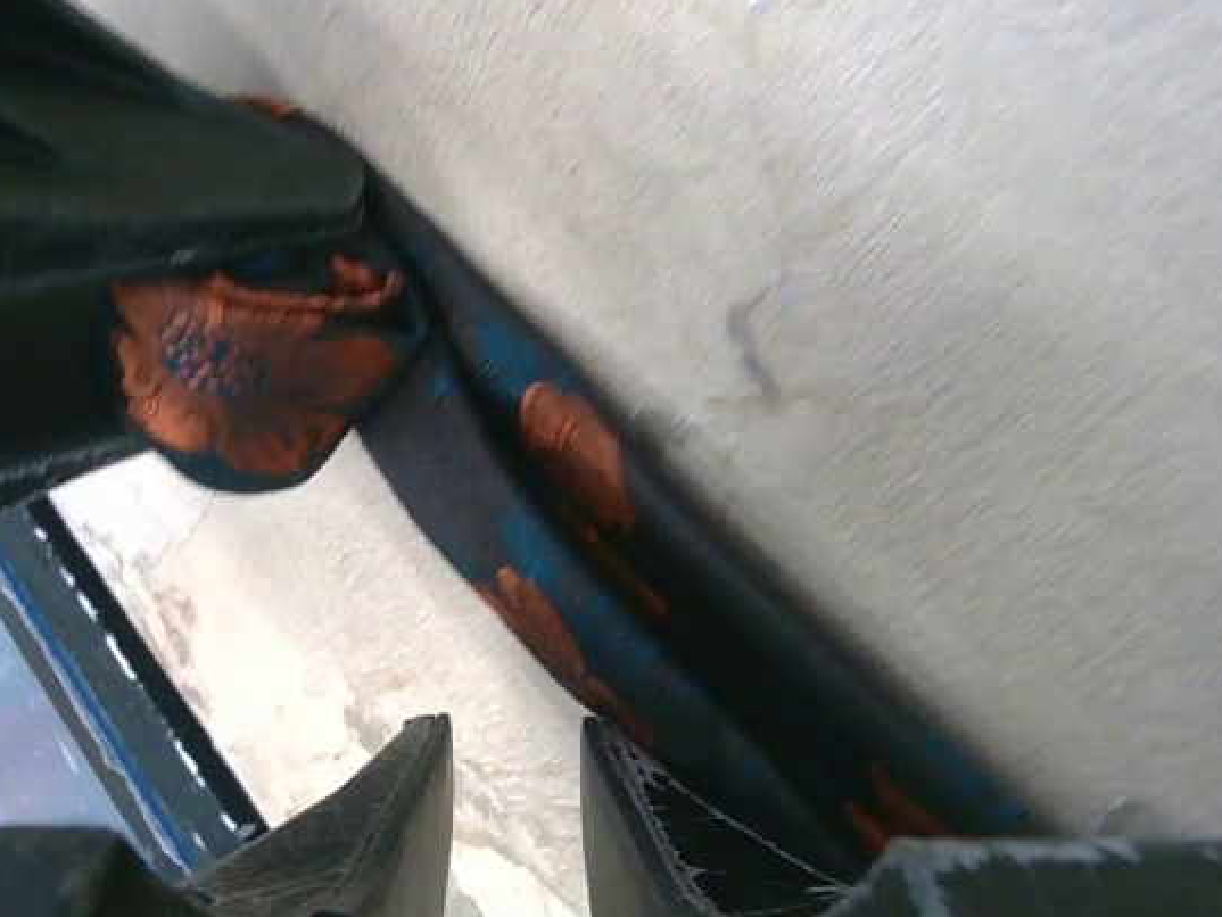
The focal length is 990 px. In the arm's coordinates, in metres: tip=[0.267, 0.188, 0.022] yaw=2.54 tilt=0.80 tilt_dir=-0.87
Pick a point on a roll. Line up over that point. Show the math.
Roll: at (249, 367)
Spot straight below the gripper: (555, 691)
Gap right in the image ≈ -0.034 m
Gap up in the image ≈ 0.052 m
Image right, in the arm's axes = (cos(yaw), sin(yaw)) = (cos(2.54), sin(2.54)) = (-0.824, 0.566)
Image up, in the arm's axes = (-sin(yaw), cos(yaw)) = (-0.566, -0.824)
Move = gap right · image right + gap up · image up = -0.034 · (-0.824, 0.566) + 0.052 · (-0.566, -0.824) = (-0.001, -0.062) m
Target = tip + move = (0.267, 0.188) + (-0.001, -0.062) = (0.266, 0.126) m
Length of the move = √((-0.001)² + (-0.062)²) = 0.062 m
Already lined up (within 0.02 m)? 0.062 ≥ 0.02, so no
